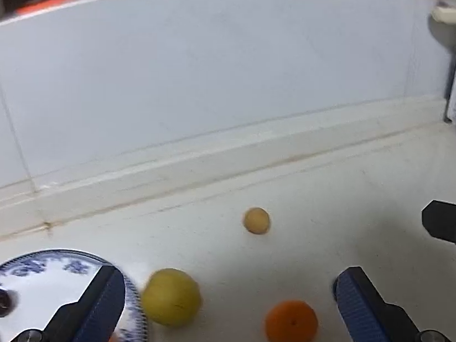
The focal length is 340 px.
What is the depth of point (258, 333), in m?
0.26
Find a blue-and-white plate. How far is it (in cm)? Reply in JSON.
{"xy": [25, 276], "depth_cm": 29.8}
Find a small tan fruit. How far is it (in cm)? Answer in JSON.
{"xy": [255, 221], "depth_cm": 34.9}
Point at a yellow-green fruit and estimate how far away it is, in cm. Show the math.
Pixel: (172, 297)
Edge pixels: (145, 284), (198, 312)
Span in the image = sqrt((198 - 145)**2 + (312 - 284)**2) = 60 px
Real span ~ 4.7 cm
Distance = focal length * real span / span in the image = 340 * 4.7 / 60 = 26.6 cm
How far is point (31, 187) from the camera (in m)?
0.36
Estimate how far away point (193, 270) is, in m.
0.32
